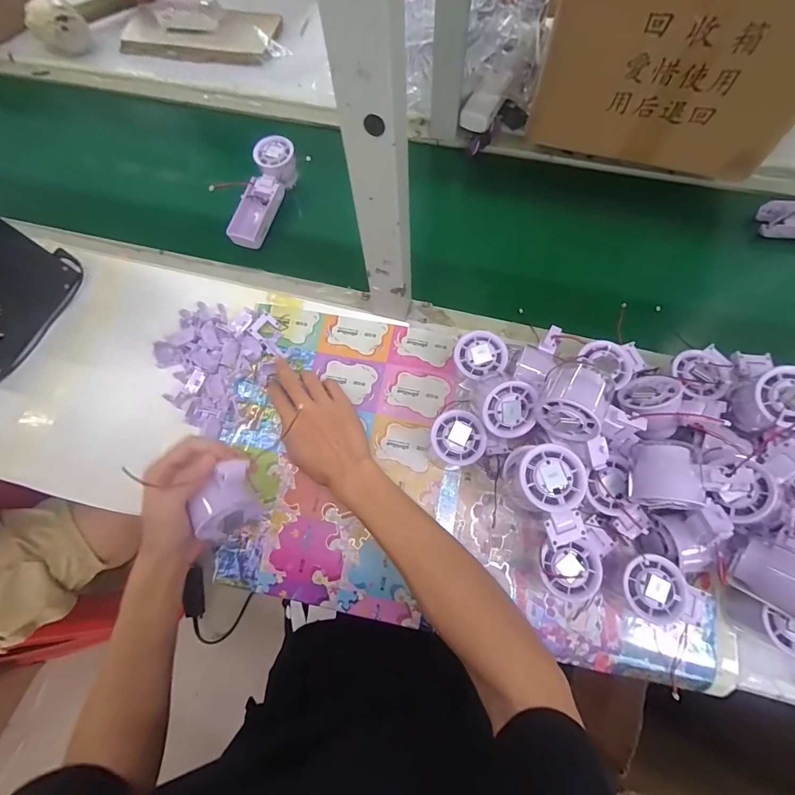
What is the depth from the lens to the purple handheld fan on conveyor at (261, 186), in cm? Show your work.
Edge pixels: (284, 136), (247, 248)
Physical size across the line of sight: about 17.5 cm
Size in the image = sqrt((284 - 247)^2 + (248 - 136)^2) = 118 px
Focal length: about 400 px
Depth = focal length * physical size / size in the image = 400 * 17.5 / 118 = 59.3 cm
